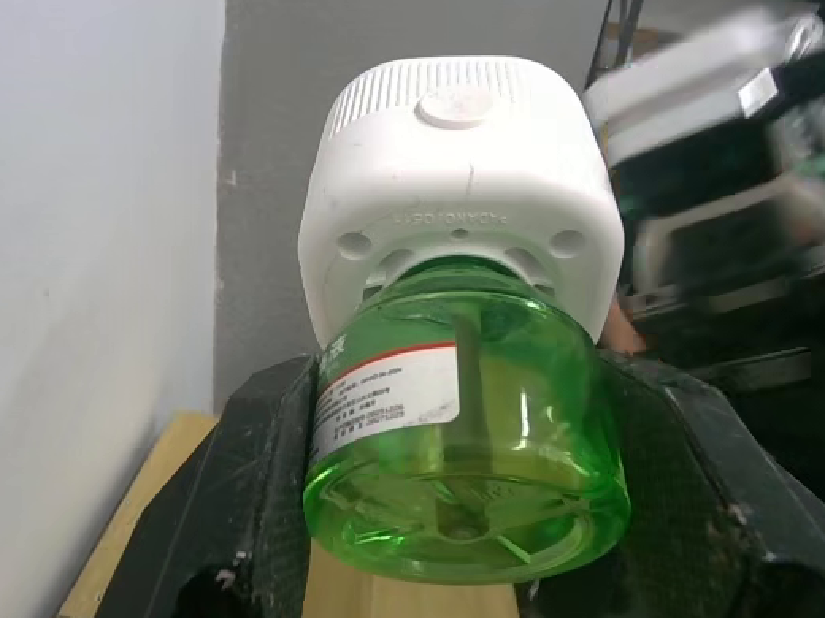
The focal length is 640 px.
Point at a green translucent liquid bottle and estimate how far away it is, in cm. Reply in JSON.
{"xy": [465, 457], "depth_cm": 7.0}
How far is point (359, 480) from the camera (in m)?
0.07
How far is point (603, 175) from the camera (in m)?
0.10
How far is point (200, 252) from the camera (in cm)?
69.7
